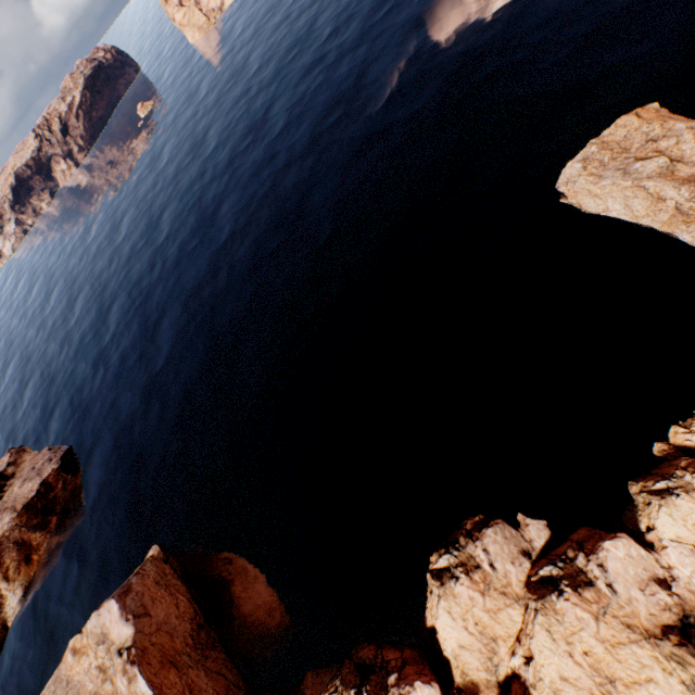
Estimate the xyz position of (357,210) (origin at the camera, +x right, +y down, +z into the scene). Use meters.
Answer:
(1.11, -14.84, 37.53)

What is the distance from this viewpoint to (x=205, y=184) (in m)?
62.3

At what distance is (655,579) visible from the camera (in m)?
15.0

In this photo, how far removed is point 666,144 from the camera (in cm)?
2252

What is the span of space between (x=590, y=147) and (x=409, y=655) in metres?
34.1

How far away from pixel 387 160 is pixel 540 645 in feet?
134

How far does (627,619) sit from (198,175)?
78.3 m

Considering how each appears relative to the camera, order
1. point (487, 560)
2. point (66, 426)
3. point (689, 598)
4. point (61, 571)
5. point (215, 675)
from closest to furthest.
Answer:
point (689, 598) → point (487, 560) → point (215, 675) → point (61, 571) → point (66, 426)

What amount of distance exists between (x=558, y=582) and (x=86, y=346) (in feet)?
246

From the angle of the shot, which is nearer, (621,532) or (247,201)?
(621,532)

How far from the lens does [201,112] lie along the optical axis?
259ft

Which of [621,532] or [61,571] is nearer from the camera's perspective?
[621,532]

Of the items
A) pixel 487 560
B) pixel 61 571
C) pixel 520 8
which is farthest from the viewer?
pixel 61 571

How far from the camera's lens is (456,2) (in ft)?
139

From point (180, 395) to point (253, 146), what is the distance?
42500mm

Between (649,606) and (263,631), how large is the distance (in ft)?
78.6

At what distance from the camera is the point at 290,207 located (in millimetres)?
44719

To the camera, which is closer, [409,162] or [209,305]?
[409,162]

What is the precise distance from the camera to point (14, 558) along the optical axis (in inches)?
1720

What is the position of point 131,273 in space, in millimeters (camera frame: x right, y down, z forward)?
(-40282, -13901, 64938)

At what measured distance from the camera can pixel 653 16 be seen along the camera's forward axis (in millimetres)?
27469

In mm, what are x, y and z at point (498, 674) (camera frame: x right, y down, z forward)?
(7561, 16341, 17344)

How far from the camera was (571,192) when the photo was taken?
81.8 feet
